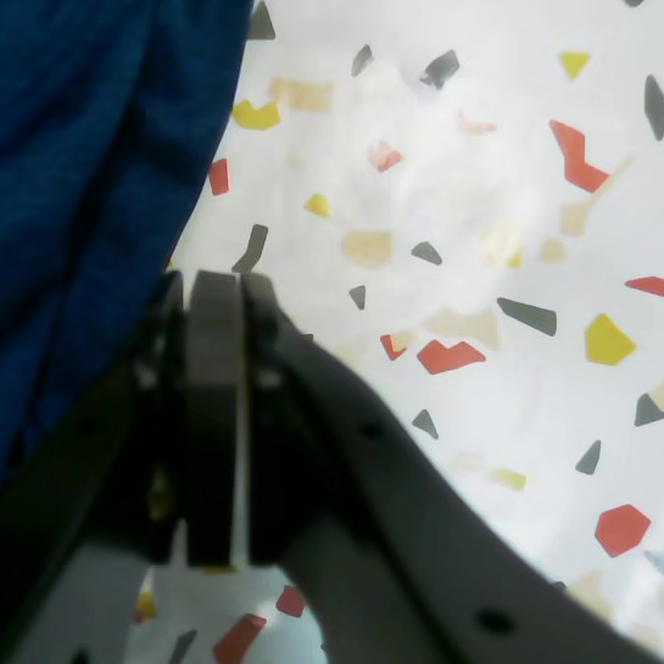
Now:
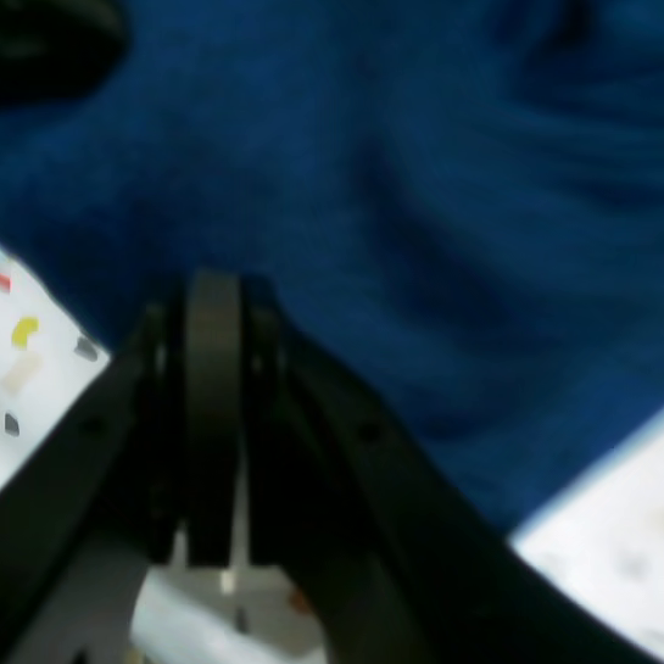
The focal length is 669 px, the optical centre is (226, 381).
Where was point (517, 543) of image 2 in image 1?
hidden
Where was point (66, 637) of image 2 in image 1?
on the gripper
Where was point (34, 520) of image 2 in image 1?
on the gripper
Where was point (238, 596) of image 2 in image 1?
out of view
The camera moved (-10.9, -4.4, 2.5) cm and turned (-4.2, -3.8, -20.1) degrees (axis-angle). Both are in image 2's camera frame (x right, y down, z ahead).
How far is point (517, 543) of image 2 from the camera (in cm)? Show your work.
Same point in image 1: hidden, so can't triangulate
Depth ≈ 17.8 cm
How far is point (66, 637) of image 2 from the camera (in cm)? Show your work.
Same point in image 1: it moves with the camera, so can't triangulate
Depth ≈ 6.5 cm
